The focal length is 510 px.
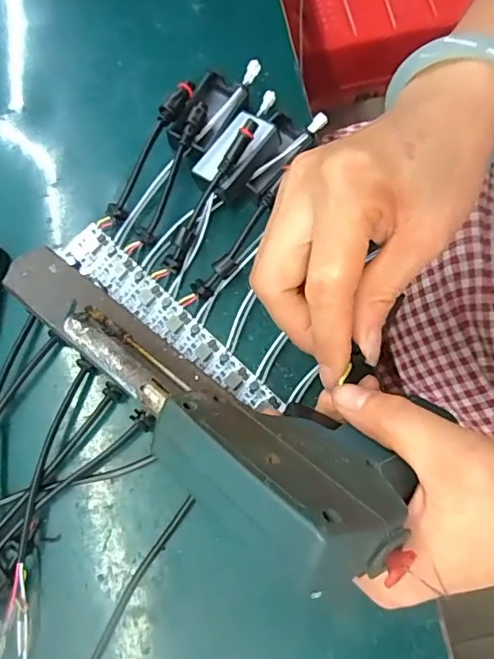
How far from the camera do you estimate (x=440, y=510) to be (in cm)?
19.1

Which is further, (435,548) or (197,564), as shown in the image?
(197,564)

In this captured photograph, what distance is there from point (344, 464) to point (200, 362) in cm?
13.2

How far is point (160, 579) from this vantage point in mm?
272

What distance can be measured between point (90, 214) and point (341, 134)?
0.928 feet

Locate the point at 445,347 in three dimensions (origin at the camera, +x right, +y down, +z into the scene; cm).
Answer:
(13.4, 1.3, 36.0)

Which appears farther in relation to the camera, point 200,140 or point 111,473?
point 200,140

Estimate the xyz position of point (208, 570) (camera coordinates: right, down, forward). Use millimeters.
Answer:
(-22, 133, 275)

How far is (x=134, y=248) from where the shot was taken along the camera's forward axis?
1.032ft

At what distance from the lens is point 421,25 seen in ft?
2.066

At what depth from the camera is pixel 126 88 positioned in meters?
0.346

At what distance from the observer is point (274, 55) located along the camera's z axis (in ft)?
1.122

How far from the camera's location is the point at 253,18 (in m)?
0.350

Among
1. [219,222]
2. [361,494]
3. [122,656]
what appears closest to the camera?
[361,494]

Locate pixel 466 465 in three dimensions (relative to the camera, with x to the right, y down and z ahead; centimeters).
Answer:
(7.7, 4.9, 18.6)

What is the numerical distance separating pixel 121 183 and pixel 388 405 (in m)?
0.221

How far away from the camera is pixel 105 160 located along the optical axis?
333 mm

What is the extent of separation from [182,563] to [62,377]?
128 mm

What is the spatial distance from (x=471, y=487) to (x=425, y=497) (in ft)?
0.058

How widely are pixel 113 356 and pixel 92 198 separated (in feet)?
0.484

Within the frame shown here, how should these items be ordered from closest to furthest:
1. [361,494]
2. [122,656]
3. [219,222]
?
[361,494]
[122,656]
[219,222]

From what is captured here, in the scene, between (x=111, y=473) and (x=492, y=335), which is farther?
(x=492, y=335)

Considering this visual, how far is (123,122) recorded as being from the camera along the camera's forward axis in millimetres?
341
